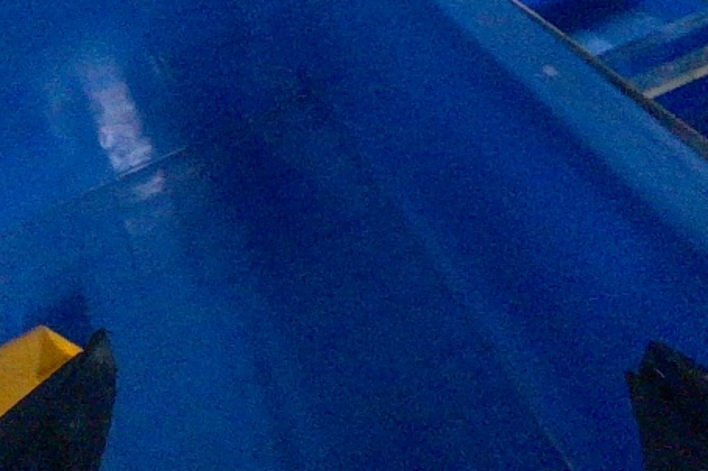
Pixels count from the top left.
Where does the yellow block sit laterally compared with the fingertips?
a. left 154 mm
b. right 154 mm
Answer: a.
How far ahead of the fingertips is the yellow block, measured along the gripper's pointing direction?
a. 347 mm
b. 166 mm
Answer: b.
